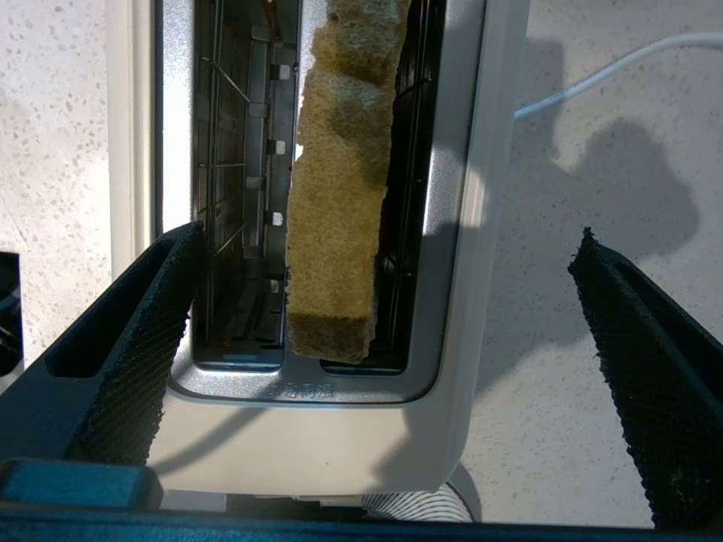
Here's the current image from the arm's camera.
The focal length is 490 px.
In this photo, does the surface at <86, 36> lie less than 19cm from the point the shot was taken from?
=> No.
In this photo, does the surface at <80, 115> lie less than 60cm from the point the shot was taken from?
=> Yes.
In this photo, does the surface at <180, 180> lie less than 30cm from the point the shot was taken from?
=> Yes.
In this photo, does the surface at <402, 422> lie less than 9cm from the point the shot was taken from?
=> No.
In this photo, does the surface at <537, 252> lie less than 26cm from the point the shot was taken from?
=> No.
In this photo, does the surface at <549, 84> lie less than 43cm from the point the shot was taken from?
=> Yes.
